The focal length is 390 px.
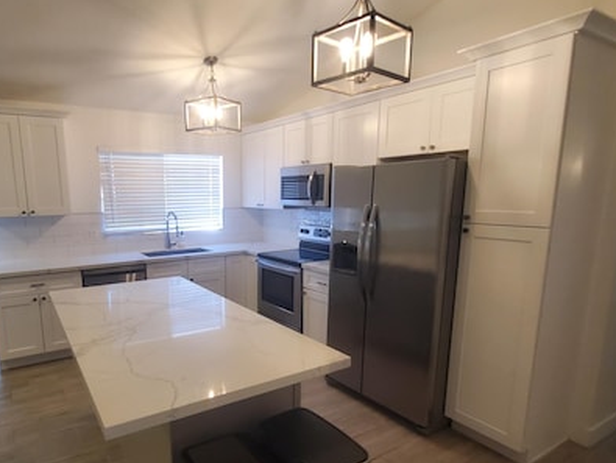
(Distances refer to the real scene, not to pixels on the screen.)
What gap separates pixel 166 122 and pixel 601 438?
453 cm

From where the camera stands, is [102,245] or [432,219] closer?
[432,219]

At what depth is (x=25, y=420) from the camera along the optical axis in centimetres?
227

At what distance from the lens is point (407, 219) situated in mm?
2580

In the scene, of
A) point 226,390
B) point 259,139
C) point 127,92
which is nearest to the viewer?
point 226,390

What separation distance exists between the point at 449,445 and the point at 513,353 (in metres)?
0.70

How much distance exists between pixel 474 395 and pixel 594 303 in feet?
2.97

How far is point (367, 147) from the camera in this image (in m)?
3.48

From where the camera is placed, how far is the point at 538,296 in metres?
2.30

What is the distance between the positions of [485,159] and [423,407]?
1.54 meters

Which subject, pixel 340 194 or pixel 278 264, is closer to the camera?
pixel 340 194

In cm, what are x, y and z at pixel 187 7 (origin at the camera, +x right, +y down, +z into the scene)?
(-85, -152, 270)

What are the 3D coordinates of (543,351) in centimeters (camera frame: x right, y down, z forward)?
(128, 69, 239)

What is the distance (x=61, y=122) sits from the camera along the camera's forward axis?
132 inches

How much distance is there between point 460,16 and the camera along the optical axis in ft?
10.9

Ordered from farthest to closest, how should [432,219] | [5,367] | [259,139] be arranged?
1. [259,139]
2. [5,367]
3. [432,219]

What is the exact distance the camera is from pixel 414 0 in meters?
3.37

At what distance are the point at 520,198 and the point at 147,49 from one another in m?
2.80

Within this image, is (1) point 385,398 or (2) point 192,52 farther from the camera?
(2) point 192,52

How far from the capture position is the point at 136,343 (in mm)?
1476

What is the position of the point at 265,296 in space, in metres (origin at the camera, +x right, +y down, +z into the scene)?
(-0.48, 0.71, 4.03)

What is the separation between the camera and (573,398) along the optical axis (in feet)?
8.82

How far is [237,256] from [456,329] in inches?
95.8
